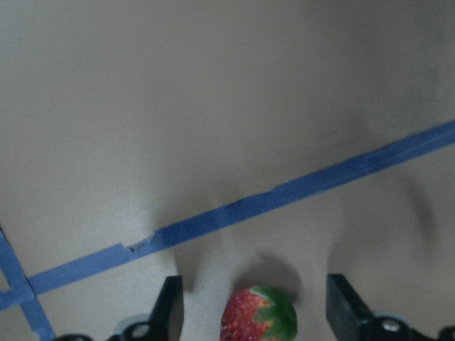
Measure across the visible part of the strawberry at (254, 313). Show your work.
Actual size ≈ 3.0 cm
Edge pixels: (224, 313), (295, 313)
Apparent size = 295 - 224 = 71 px
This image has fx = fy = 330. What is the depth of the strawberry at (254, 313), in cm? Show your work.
Depth = focal length × actual size / apparent size = 330 × 3.0 / 71 = 13.9 cm
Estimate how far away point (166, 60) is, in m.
0.140
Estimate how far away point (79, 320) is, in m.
0.158
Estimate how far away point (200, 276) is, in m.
0.154
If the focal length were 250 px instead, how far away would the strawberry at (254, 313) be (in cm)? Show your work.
Depth = focal length × actual size / apparent size = 250 × 3.0 / 71 = 10.6 cm
